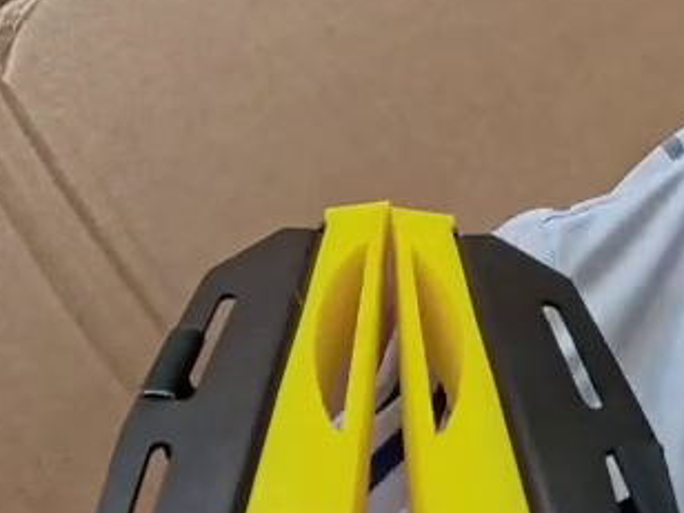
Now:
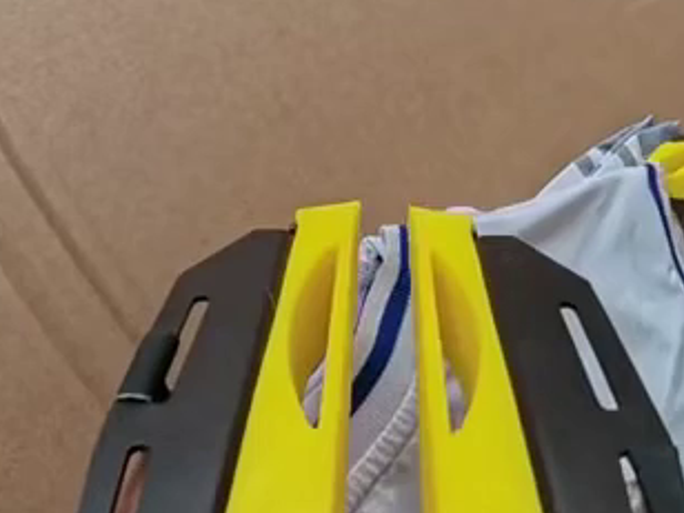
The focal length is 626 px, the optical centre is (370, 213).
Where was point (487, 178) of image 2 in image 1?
[565, 165]
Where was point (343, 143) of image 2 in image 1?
[399, 138]
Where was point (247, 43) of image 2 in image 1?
[293, 45]
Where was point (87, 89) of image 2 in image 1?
[130, 106]
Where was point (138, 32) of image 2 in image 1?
[180, 44]
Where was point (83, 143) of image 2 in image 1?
[127, 158]
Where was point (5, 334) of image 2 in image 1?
[52, 347]
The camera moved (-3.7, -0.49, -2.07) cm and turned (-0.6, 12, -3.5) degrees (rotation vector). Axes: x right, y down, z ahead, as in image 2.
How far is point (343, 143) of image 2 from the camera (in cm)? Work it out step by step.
Match in image 1: (399, 138)
Lens distortion: small
With the camera's turn undone = (399, 138) rotated by (0.6, -12, 3.5) degrees = (272, 128)
Parallax in x = 272 - 343 = -71 px
Pixels from centre = 272 - 370 = -98 px
Depth = (focal length × move right - pixels from centre × move ahead) / parallax = (626 × (-3.7) - (-98) × (-2.07)) / (-71) = (-2316.2 - 202.86) / (-71) = -2519.06 / (-71) = 35.5 cm
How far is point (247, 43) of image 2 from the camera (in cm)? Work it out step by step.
Match in image 1: (293, 45)
Lens distortion: small
With the camera's turn undone = (293, 45) rotated by (0.6, -12, 3.5) degrees = (165, 21)
Parallax in x = 165 - 247 = -82 px
Pixels from centre = 165 - 370 = -205 px
Depth = (focal length × move right - pixels from centre × move ahead) / parallax = (626 × (-3.7) - (-205) × (-2.07)) / (-82) = (-2316.2 - 424.35) / (-82) = -2740.55 / (-82) = 33.4 cm
